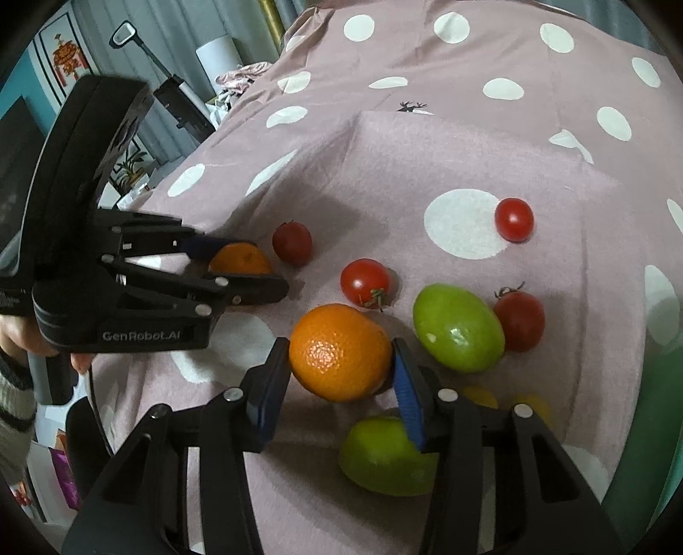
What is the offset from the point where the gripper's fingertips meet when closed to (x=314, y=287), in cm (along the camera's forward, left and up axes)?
(4.0, 2.0, 3.1)

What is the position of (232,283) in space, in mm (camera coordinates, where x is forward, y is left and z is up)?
(127, 57, -2)

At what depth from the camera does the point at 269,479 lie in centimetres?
8.4

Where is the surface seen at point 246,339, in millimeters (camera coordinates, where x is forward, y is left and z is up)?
(156, 62, -39)

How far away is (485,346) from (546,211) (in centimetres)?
13.4

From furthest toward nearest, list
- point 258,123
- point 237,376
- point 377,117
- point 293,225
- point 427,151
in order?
point 258,123 → point 377,117 → point 427,151 → point 293,225 → point 237,376

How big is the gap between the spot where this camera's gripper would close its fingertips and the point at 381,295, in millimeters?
35

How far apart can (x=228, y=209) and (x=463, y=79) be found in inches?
16.56

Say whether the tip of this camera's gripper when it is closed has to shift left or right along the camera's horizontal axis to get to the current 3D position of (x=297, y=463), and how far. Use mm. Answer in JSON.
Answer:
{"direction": "left", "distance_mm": 20}

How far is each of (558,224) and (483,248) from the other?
0.220 ft

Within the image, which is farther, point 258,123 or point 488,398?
point 258,123

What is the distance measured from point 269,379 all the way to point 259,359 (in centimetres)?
6.8

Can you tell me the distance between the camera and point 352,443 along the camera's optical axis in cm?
8.8

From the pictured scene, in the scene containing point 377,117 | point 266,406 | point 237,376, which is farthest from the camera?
point 377,117

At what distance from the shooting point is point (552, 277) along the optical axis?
0.123 metres

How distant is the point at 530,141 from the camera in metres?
0.162

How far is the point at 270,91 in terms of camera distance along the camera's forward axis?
1.423 ft

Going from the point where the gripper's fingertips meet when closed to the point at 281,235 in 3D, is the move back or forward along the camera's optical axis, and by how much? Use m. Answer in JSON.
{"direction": "forward", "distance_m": 0.045}

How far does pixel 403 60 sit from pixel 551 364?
52.5 centimetres

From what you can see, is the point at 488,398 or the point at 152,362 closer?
the point at 488,398

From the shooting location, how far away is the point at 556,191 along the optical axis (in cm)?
14.9

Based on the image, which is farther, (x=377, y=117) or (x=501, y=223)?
(x=377, y=117)

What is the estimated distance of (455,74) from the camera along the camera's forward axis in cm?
31.8

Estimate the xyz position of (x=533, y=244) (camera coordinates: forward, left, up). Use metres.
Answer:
(0.142, -0.129, 0.023)

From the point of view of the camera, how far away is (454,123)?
197 millimetres

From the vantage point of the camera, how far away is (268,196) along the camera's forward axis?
19.8 cm

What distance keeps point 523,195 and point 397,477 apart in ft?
0.671
